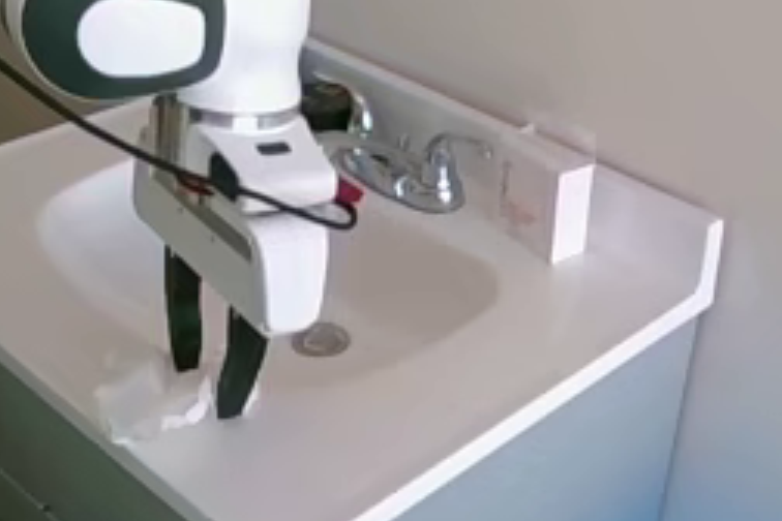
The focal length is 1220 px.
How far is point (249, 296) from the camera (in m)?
0.753
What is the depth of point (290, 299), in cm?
74.0
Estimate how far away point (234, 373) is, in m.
0.809
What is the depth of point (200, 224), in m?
0.791
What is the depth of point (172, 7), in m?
0.658
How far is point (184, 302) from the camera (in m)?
0.860
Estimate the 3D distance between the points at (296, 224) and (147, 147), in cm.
16.7
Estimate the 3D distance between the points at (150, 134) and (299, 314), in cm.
18.2
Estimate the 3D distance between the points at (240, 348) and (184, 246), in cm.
8.1
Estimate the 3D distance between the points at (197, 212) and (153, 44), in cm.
14.9
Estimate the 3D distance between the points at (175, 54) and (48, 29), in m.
0.067
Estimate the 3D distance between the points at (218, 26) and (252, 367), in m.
0.235
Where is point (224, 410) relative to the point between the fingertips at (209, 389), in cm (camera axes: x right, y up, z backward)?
1.8, -1.3, 3.8
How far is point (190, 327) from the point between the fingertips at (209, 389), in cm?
4.7
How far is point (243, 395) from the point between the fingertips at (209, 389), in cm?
4.7
